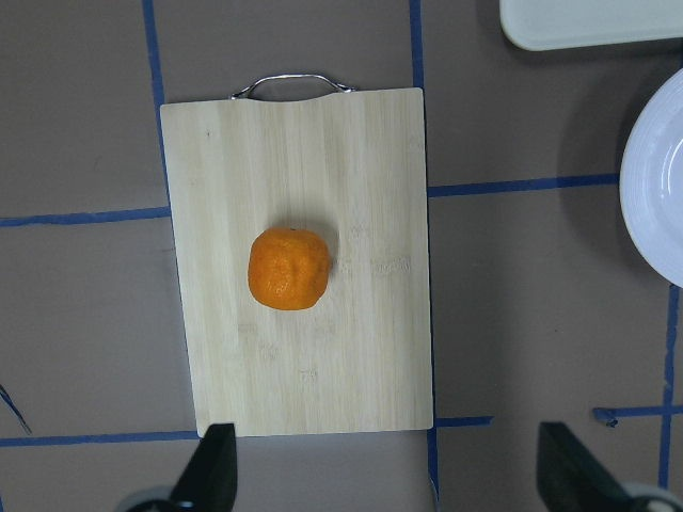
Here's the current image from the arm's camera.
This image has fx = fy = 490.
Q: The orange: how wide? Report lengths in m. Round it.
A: 0.07
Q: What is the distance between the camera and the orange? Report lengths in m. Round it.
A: 0.41
